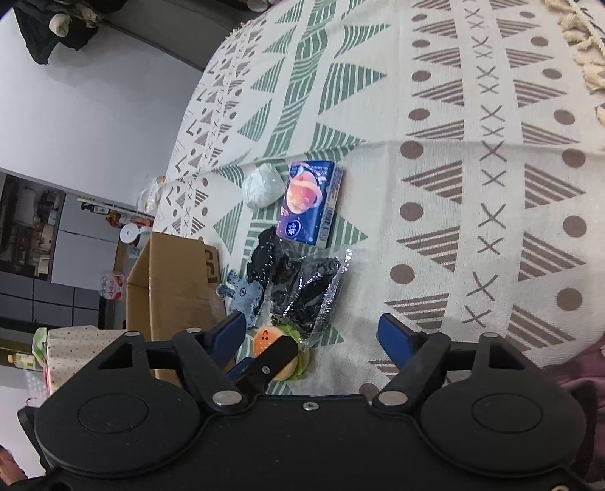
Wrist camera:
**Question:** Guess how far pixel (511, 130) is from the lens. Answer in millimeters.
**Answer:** Close to 145 mm.

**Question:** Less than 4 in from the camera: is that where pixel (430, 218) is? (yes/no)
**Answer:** no

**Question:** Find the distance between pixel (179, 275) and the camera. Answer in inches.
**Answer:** It's roughly 11.5 in from the lens.

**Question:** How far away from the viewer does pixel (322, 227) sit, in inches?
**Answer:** It's about 8.8 in away.

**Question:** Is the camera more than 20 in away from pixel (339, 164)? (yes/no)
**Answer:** no

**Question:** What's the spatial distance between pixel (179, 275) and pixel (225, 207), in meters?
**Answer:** It comes to 0.116 m.

